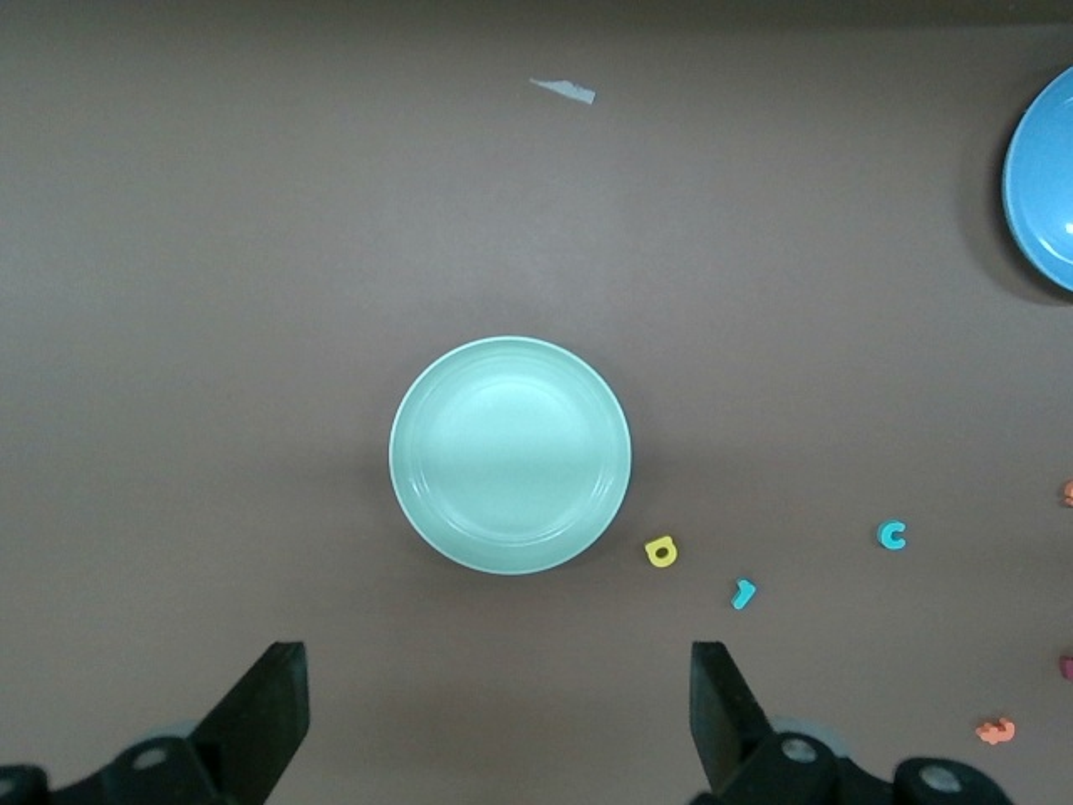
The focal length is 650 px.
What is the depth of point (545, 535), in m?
0.555
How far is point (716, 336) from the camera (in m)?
0.549
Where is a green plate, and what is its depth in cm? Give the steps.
Position in the image: (508, 431)
Edges: (389, 455), (629, 455)
Size in the image = 629 - 389 = 240 px
Actual size ≈ 19.7 cm
Depth = focal length * actual size / size in the image = 650 * 19.7 / 240 = 53.4 cm
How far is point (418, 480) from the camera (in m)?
0.546
